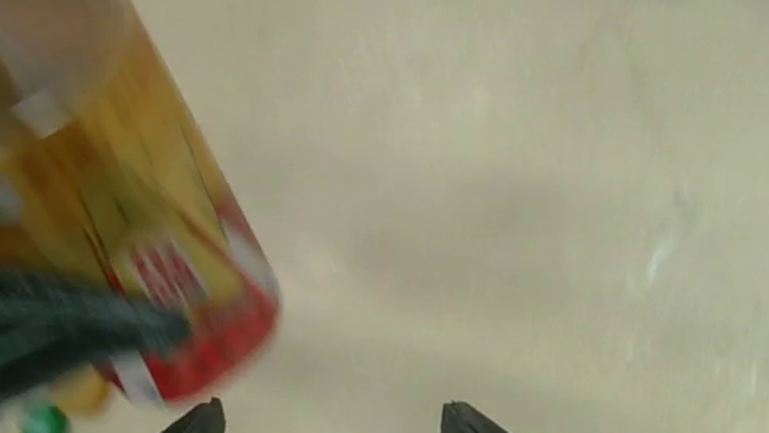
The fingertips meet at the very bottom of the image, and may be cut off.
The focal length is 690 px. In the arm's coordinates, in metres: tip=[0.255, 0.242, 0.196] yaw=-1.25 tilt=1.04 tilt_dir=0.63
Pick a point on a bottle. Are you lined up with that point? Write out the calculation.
Bottle: pixel (0, 96)
Spot straight below the gripper: (517, 419)
Gap right in the picture ~ -0.047 m
Gap up in the picture ~ 0.064 m
Picture right, in the arm's axes = (cos(yaw), sin(yaw)) = (cos(-1.25), sin(-1.25)) = (0.315, -0.949)
Picture up, in the arm's axes = (-sin(yaw), cos(yaw)) = (0.949, 0.315)
Move = gap right * picture right + gap up * picture up = -0.047 * (0.315, -0.949) + 0.064 * (0.949, 0.315) = (0.046, 0.065) m
Goal = tip + move = (0.255, 0.242) + (0.046, 0.065) = (0.301, 0.307) m
Distance to move = sqrt(0.046**2 + 0.065**2) = 0.080 m
Lined up (within 0.02 m)? 0.080 >= 0.02, so no
